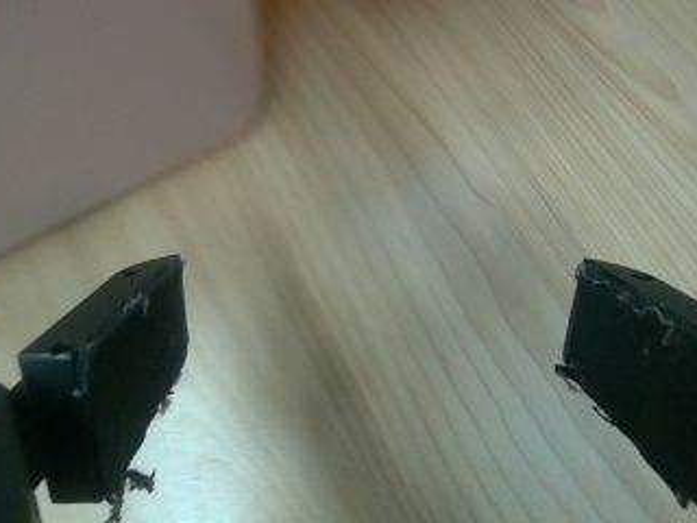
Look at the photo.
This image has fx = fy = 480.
deeper object, the point at 462,264 vs the point at 225,478 - the point at 462,264
the point at 288,365 → the point at 225,478 length - 4.0 centimeters
far object the point at 663,199 vs the point at 493,460 - the point at 663,199
the point at 75,262 depth from viewpoint - 15.9 centimeters
camera-to-point at 284,297 distance - 16.3 centimeters
range the point at 462,264 to the point at 284,297 - 6.5 centimeters
the point at 288,365 camera distance - 15.8 centimeters
